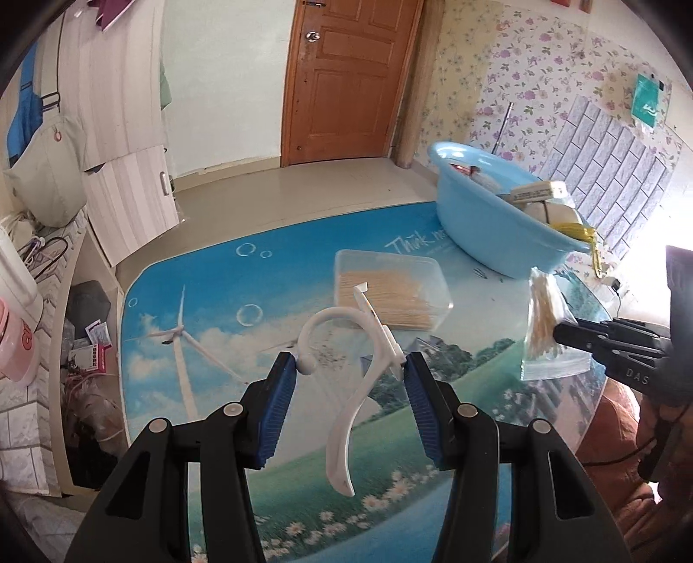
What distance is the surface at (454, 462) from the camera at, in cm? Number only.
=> 6.1
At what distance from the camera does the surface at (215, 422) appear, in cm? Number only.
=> 6.7
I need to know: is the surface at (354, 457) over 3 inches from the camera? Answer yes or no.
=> yes
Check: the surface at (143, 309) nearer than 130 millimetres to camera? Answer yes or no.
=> no
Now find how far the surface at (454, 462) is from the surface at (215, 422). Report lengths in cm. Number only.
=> 7.2
